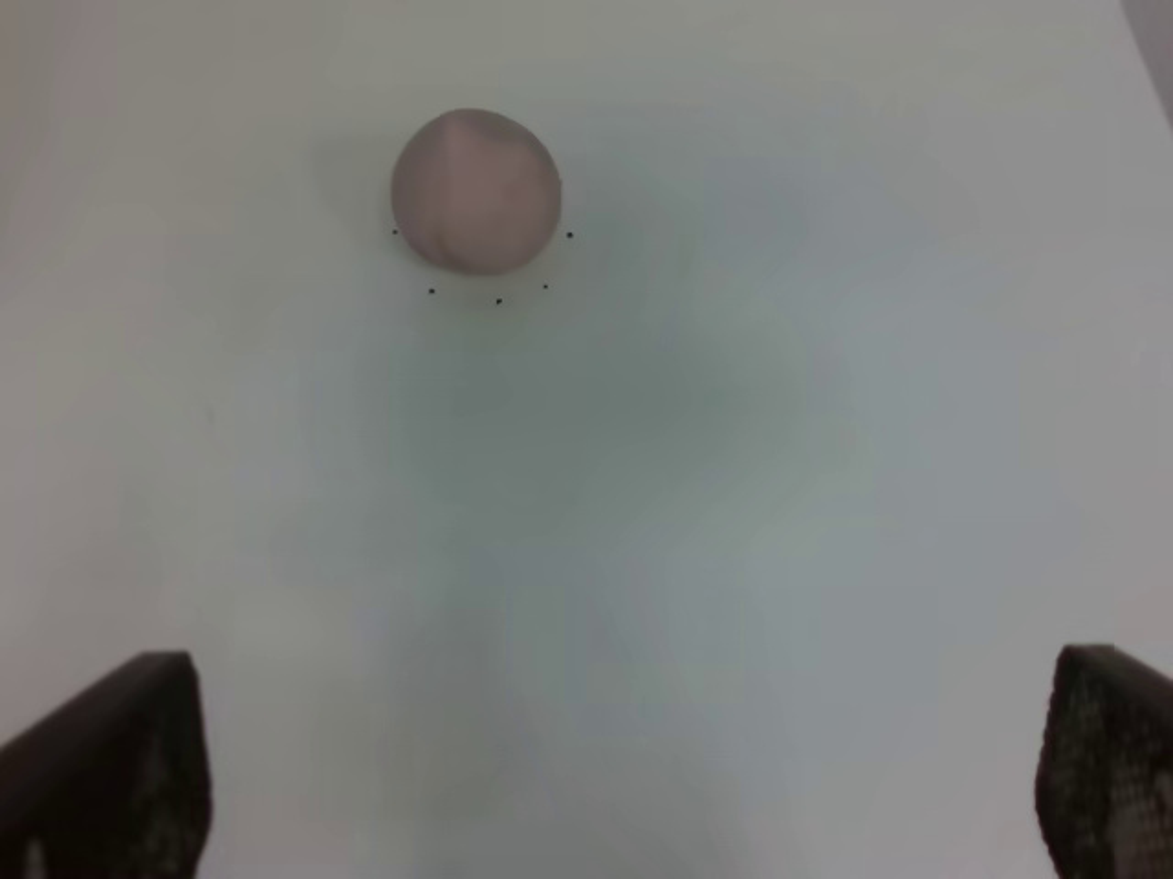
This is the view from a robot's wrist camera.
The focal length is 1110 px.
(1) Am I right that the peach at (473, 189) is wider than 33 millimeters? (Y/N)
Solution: Y
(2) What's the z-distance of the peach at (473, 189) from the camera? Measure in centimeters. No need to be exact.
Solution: 41 centimeters from the camera.
